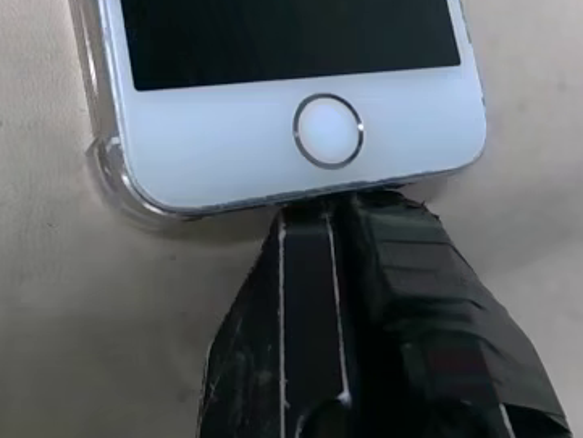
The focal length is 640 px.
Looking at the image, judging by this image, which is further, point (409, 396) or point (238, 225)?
point (238, 225)

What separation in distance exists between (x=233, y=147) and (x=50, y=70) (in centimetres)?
2.8

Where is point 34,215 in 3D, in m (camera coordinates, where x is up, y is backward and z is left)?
(0.000, -0.085, 0.035)

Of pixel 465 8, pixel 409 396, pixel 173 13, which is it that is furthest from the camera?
pixel 465 8

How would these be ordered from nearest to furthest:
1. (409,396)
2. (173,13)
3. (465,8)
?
(409,396), (173,13), (465,8)

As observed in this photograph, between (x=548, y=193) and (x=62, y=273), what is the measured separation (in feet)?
0.29

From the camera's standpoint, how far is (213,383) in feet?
0.22

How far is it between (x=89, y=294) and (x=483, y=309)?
51 millimetres

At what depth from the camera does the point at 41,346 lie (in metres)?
0.09

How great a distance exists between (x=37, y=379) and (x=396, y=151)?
2.34 inches

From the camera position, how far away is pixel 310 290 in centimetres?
7.0

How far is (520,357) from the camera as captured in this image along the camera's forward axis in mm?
66

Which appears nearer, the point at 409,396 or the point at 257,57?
the point at 409,396

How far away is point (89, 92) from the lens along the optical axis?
0.09 m

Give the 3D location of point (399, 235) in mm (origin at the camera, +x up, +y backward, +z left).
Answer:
(-2, -77, -13)

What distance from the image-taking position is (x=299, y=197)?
0.09 meters

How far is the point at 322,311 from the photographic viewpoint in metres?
0.07

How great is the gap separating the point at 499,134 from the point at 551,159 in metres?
0.01

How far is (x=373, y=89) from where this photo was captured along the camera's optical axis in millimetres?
95

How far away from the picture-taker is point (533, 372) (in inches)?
2.55

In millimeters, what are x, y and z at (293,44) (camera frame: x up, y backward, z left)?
(25, -89, 0)

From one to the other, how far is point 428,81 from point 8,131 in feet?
0.20
